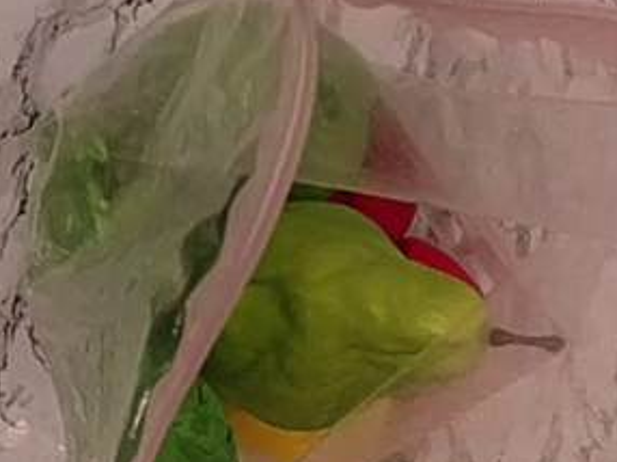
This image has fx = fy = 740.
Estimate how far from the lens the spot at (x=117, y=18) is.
31.4 centimeters
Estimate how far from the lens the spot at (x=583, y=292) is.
49.1 centimeters
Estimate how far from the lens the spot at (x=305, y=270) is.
20.2 centimeters
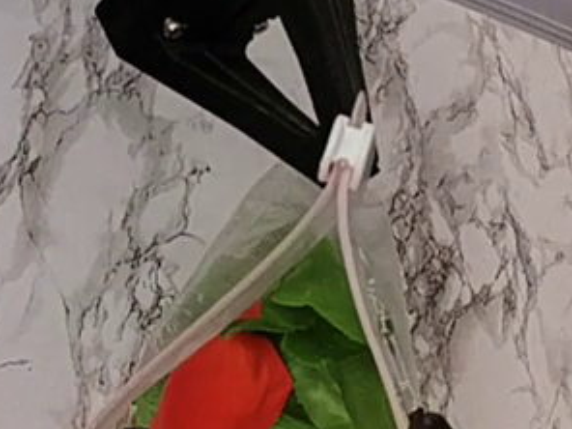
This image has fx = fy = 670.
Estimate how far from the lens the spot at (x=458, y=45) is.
61.6 centimeters
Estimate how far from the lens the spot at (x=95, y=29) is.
47.7 centimeters
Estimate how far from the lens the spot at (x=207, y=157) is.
47.8 centimeters
